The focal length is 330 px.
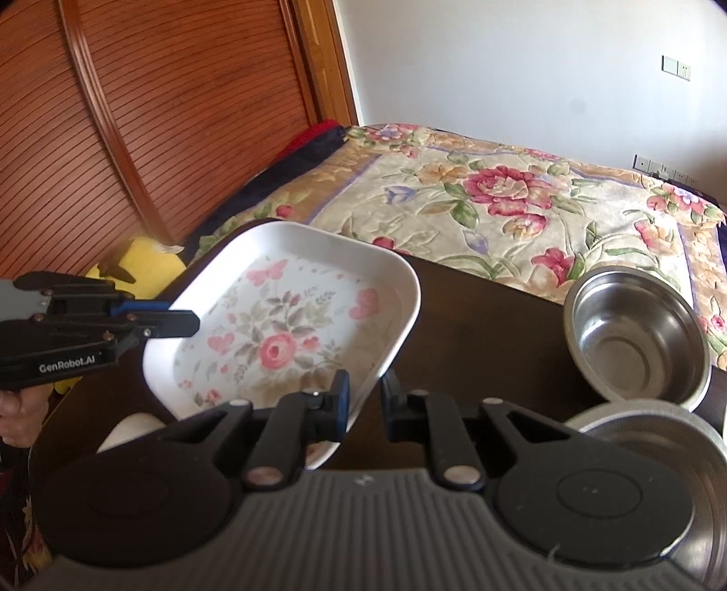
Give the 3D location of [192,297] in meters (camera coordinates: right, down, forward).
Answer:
(-0.108, -0.002, 0.190)

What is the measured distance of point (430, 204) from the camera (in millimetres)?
846

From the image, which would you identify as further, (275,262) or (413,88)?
(413,88)

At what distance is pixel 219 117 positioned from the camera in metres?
0.80

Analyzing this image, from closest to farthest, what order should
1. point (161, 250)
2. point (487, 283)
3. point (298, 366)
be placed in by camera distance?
point (298, 366) < point (487, 283) < point (161, 250)

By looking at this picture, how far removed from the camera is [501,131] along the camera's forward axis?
5.337 feet

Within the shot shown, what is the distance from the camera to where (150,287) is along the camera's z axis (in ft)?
1.86

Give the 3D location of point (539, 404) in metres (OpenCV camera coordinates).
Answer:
(0.117, 0.071, 0.200)

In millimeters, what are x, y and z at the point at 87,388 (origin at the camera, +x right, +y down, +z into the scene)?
(-317, 100, 276)

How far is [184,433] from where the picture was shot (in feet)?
0.23

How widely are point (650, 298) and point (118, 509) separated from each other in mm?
308

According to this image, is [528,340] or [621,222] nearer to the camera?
[528,340]

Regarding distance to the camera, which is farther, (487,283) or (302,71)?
(302,71)

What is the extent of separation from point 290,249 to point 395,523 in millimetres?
187

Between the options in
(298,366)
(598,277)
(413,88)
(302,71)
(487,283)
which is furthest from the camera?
(413,88)

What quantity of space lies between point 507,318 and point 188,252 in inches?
29.71

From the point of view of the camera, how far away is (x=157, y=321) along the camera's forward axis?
0.18 m

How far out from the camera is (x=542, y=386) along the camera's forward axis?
208mm

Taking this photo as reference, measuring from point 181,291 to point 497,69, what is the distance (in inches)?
71.40

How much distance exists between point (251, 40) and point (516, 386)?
3.640ft

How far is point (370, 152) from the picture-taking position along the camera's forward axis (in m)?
1.06

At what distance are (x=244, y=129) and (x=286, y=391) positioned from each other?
983mm

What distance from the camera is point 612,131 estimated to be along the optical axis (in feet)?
4.02
